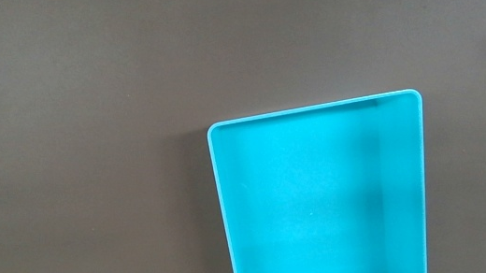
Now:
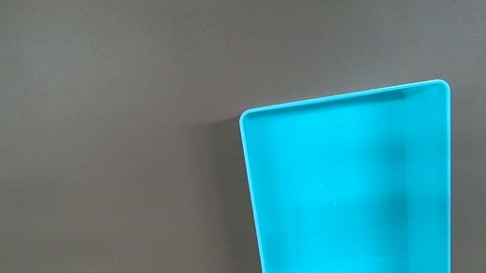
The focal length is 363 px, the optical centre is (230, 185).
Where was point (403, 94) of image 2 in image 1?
[376, 102]
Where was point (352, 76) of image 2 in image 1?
[324, 84]
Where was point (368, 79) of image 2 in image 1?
[340, 86]
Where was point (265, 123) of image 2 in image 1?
[237, 134]
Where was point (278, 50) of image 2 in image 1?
[247, 58]
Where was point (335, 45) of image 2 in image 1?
[306, 52]
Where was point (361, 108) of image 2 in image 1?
[334, 117]
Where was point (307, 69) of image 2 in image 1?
[277, 78]
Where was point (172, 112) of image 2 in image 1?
[139, 124]
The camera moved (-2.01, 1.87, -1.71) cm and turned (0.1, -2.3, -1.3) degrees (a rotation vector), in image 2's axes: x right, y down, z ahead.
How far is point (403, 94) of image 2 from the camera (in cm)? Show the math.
Match in image 1: (376, 102)
Lens distortion: small
With the camera's turn undone = (376, 102) rotated by (-0.1, 2.3, 1.3) degrees = (395, 105)
Parallax in y = 105 − 94 = 11 px
Pixels from centre = 105 − 185 = -80 px
Depth = (focal length × move down − pixels from centre × move ahead) / parallax = (363 × 1.87 − (-80) × (-1.71)) / 11 = (678.81 − 136.8) / 11 = 542.01 / 11 = 49.3 cm
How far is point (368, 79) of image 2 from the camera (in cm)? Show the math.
Match in image 1: (340, 86)
Lens distortion: small
With the camera's turn undone = (340, 86) rotated by (-0.1, 2.3, 1.3) degrees = (358, 88)
Parallax in x = 358 − 368 = -10 px
Pixels from centre = 358 − 230 = 128 px
Depth = (focal length × move right − pixels from centre × move ahead) / parallax = (363 × (-2.01) − 128 × (-1.71)) / (-10) = (-729.63 − (-218.88)) / (-10) = -510.75 / (-10) = 51.1 cm
